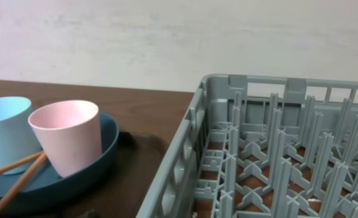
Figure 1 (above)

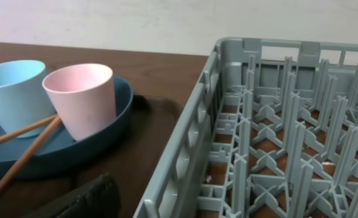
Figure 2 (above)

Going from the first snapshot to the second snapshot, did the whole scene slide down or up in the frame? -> up
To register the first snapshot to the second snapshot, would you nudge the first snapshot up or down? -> up
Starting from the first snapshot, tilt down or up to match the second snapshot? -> down
